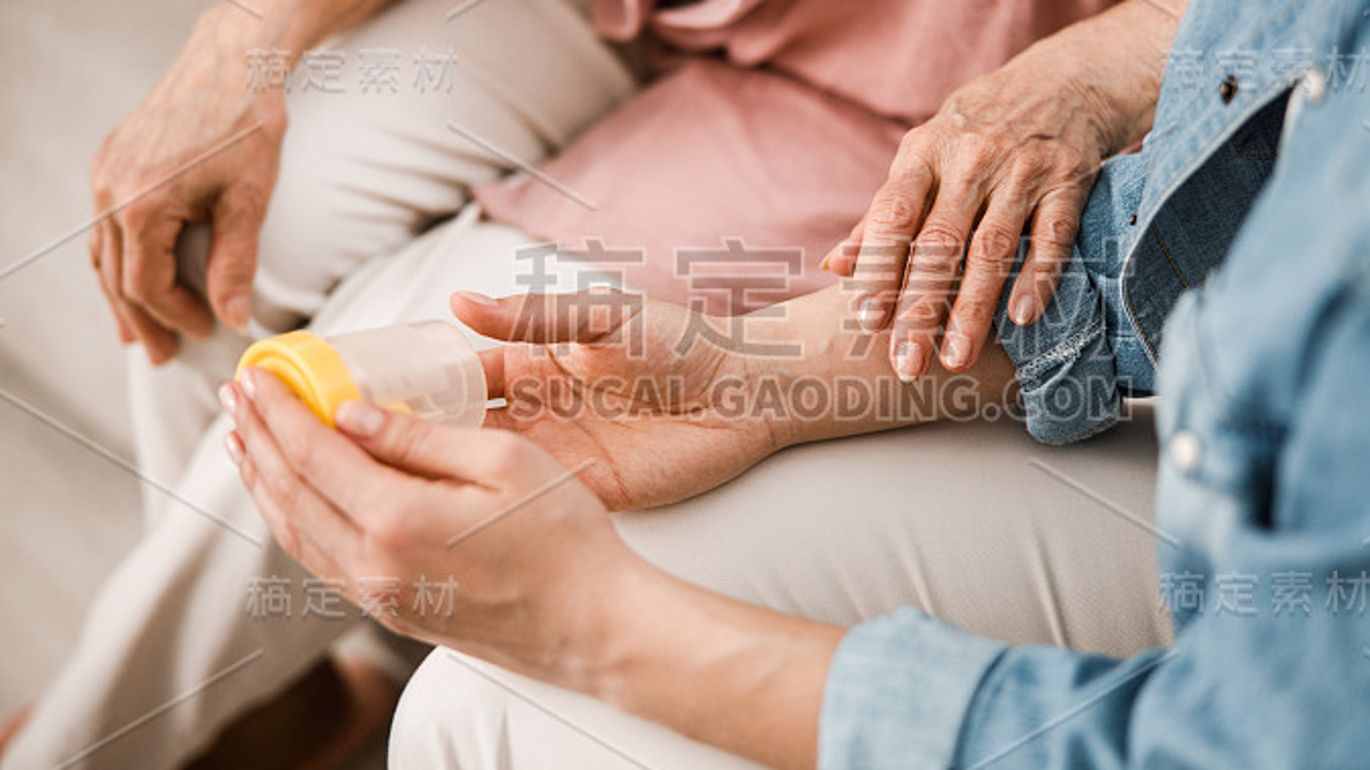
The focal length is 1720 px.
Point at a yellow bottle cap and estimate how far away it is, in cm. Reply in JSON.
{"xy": [305, 370], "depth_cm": 59.3}
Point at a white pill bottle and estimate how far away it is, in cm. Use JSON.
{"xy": [381, 370], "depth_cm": 61.8}
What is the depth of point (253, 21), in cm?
82.4
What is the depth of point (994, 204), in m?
0.694
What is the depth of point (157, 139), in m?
0.803
